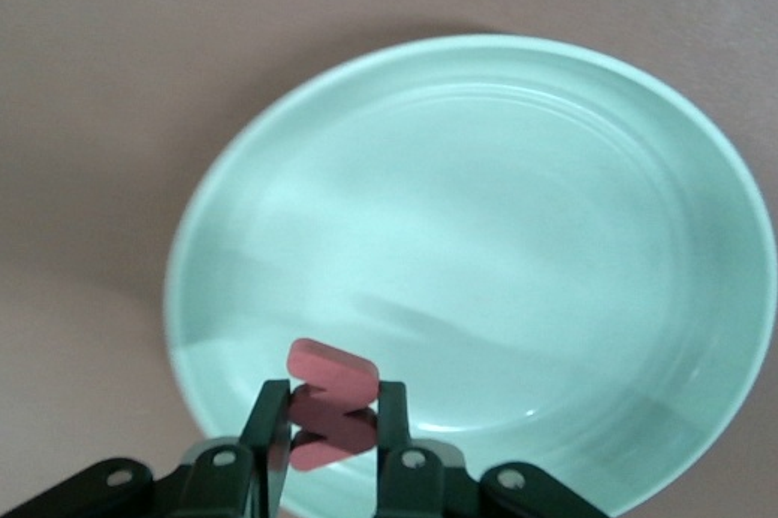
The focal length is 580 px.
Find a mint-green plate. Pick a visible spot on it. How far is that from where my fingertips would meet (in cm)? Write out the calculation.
Where the fingertips would meet: pixel (336, 418), depth ≈ 16.4 cm
Mint-green plate: pixel (506, 219), depth ≈ 19.9 cm
Forward = object depth - fingertip depth = 19.9 - 16.4 = 3.5 cm
Right of the fingertips ≈ 5.6 cm
Down from the fingertips ≈ -5.6 cm
Straight-line distance = sqrt(forward^2 + right^2 + down^2) = sqrt(3.5^2 + 5.6^2 + (-5.6)^2) = 8.7 cm
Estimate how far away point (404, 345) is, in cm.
21.7
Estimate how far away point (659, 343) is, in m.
0.212
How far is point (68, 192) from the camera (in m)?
0.201
